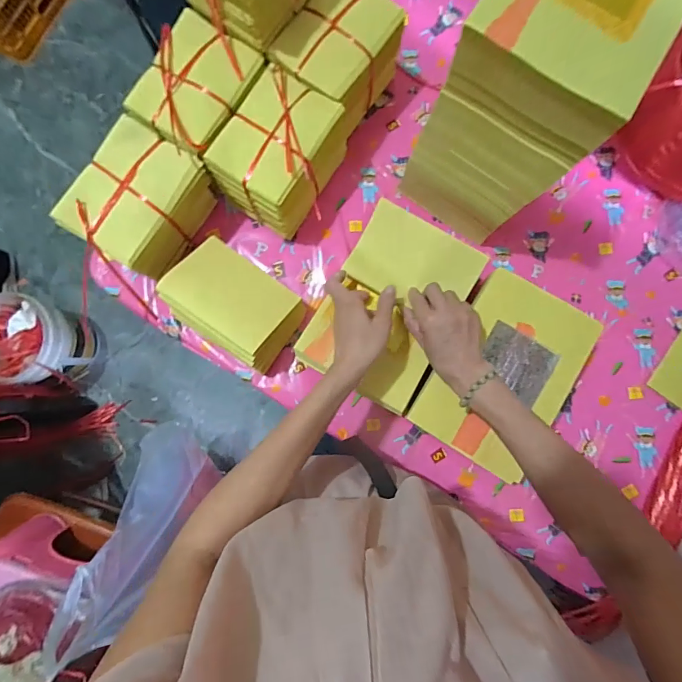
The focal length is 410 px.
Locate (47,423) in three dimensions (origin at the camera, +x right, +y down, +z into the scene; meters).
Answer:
(-0.927, 0.260, 1.285)

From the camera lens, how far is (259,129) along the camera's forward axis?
528 millimetres

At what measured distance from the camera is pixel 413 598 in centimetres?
23.0

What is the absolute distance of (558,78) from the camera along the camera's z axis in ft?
1.138

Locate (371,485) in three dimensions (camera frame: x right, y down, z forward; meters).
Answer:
(0.035, 0.165, 0.467)

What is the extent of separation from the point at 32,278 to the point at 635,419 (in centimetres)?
167.9

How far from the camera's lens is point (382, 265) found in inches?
21.51

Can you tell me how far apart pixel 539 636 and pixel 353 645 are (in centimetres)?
10.5

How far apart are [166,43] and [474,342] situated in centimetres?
54.9

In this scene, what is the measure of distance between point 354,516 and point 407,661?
0.137 meters

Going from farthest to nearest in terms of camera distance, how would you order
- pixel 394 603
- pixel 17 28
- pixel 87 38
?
1. pixel 87 38
2. pixel 17 28
3. pixel 394 603

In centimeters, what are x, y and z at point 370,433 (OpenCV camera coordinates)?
(4.4, 14.0, 62.1)

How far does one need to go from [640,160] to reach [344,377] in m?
0.615

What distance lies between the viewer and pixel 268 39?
1.735ft

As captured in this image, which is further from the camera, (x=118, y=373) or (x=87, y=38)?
(x=87, y=38)

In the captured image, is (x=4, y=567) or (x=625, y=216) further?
(x=4, y=567)

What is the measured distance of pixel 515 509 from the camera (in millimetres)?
601

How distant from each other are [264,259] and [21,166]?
1281 mm

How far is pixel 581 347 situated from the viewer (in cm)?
53.6

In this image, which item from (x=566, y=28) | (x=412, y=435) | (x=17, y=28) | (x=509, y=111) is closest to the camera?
(x=566, y=28)

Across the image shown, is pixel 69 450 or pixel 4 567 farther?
pixel 69 450

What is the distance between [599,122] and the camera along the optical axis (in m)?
0.357

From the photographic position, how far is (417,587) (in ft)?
0.778
